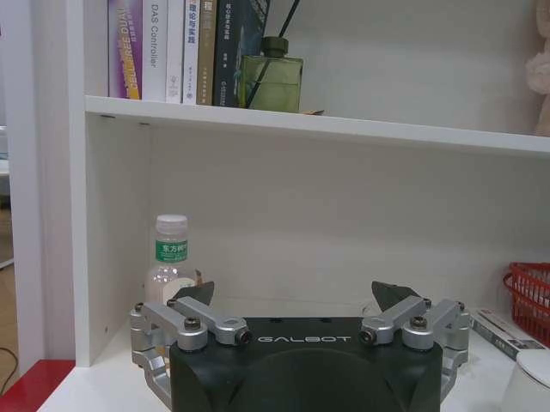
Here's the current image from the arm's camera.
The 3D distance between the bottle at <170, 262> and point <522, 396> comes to 43.0 centimetres.
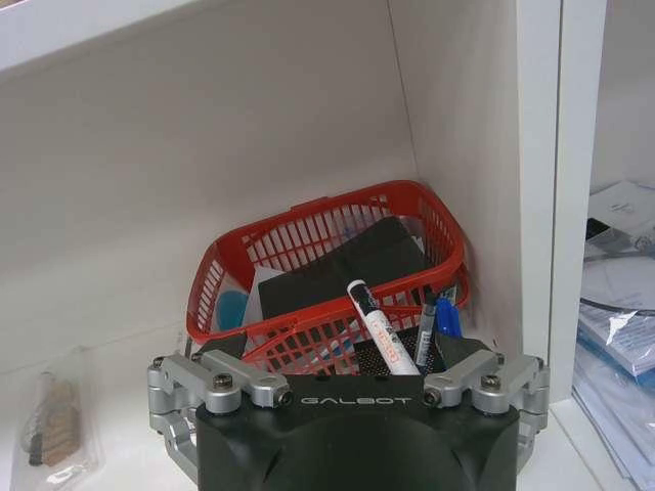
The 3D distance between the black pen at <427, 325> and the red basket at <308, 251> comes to 23.8 centimetres.
